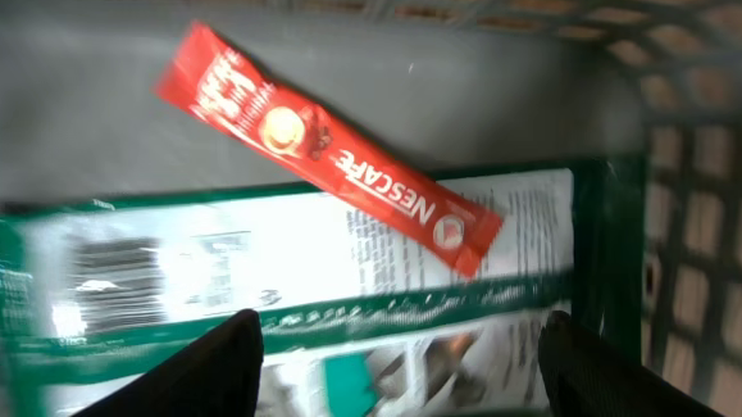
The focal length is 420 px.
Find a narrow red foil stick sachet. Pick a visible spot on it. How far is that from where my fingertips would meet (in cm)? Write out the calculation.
Where the fingertips would meet: pixel (393, 334), depth ≈ 9.5 cm
Narrow red foil stick sachet: pixel (210, 84), depth ≈ 17.1 cm
Ahead = object depth - fingertip depth = 17.1 - 9.5 = 7.6 cm
Right of the fingertips ≈ -7.6 cm
Down from the fingertips ≈ -7.6 cm
Straight-line distance = √(ahead² + right² + down²) = √(7.6² + (-7.6)² + (-7.6)²) = 13.2 cm
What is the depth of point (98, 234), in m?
0.169
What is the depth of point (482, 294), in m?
0.205
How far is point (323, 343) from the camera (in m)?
0.190
